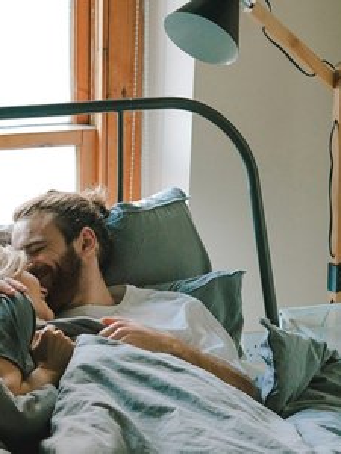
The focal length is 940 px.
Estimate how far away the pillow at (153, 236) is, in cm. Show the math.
Edges: (106, 270), (212, 270)
Real size ≈ 21.7 cm
Size in the image = 212 − 106 = 106 px
Depth = focal length × real size / size in the image = 940 × 21.7 / 106 = 192.4 cm
